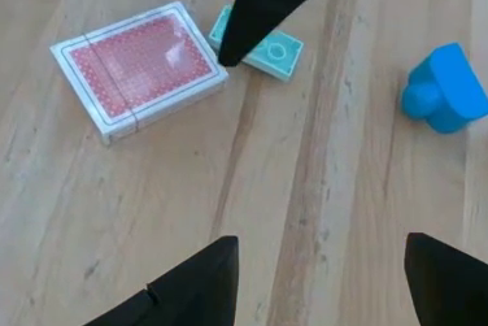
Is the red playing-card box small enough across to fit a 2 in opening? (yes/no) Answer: no
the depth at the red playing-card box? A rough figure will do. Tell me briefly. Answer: Looks like 10 in.
